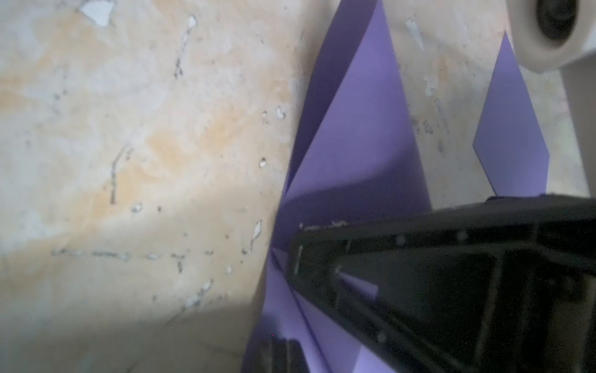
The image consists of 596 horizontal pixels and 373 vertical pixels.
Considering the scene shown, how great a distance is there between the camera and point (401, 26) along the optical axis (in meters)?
0.16

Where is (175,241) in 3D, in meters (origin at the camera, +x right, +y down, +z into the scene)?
(-0.032, 0.013, 0.083)

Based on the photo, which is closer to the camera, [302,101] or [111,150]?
[111,150]

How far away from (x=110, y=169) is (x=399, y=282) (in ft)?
0.25

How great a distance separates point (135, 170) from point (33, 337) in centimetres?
3.8

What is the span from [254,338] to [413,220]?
54mm

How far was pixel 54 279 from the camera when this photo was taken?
0.07m

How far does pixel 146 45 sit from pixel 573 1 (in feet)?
0.37

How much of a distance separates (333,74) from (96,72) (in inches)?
2.90

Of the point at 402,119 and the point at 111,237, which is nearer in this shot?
the point at 111,237

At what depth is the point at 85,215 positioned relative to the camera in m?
0.07

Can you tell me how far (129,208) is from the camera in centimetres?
7.6

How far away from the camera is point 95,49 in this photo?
7.4 cm

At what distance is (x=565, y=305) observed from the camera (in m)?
0.07

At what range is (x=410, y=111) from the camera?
0.533 ft

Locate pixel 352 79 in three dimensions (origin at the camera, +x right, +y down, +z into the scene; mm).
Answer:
(18, -35, 110)

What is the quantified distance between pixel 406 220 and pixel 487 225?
1.8 cm

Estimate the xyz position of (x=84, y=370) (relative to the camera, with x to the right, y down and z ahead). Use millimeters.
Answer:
(-46, 37, 69)

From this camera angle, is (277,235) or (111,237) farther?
(277,235)

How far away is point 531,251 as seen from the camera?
7.0 cm

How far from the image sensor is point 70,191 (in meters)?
0.07
